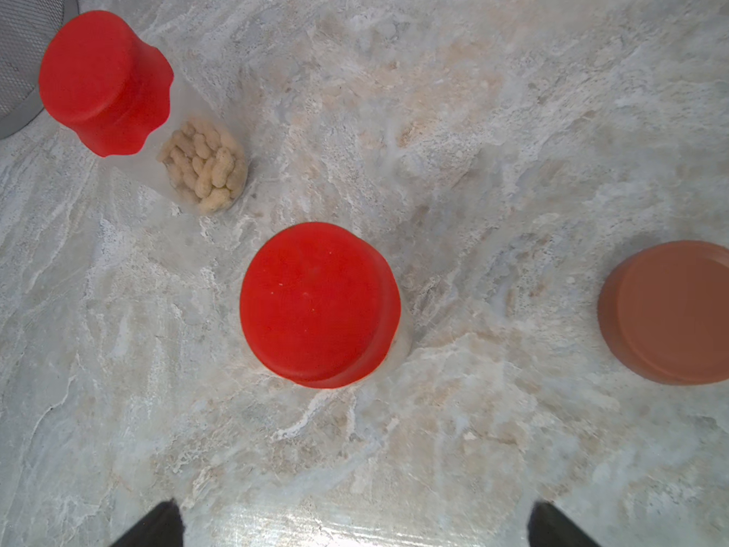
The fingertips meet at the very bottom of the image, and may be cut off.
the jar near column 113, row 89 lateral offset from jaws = 5 inches to the left
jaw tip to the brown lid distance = 9 inches
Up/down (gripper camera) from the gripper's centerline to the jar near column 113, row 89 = up
